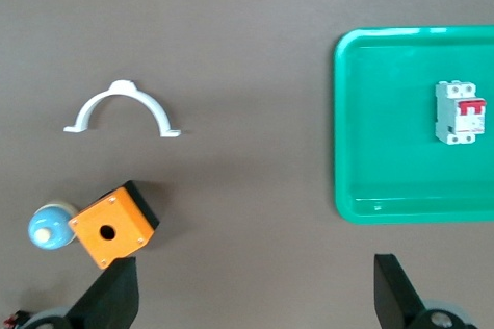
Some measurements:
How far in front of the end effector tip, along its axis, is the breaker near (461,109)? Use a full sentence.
In the gripper's forward direction, the gap from the tips to the breaker near (461,109) measures 329 mm.
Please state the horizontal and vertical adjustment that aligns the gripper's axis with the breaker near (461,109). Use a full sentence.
The horizontal and vertical correction to target the breaker near (461,109) is 232 mm to the right and 29 mm up.
